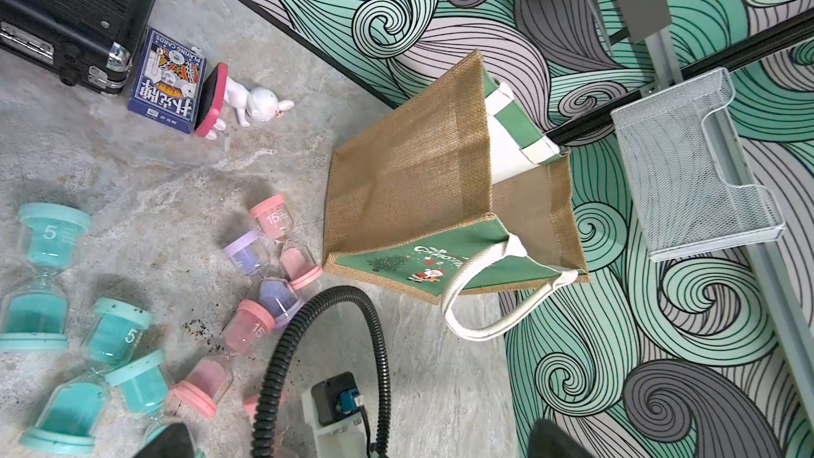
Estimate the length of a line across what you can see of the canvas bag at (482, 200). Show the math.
Actual span ≈ 31.0 cm
Edges: (368, 282), (556, 148)
Span in the image = √((556 − 368)² + (282 − 148)²) = 231 px
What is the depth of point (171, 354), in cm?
31.4
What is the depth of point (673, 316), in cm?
60.1
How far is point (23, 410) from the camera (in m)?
0.245
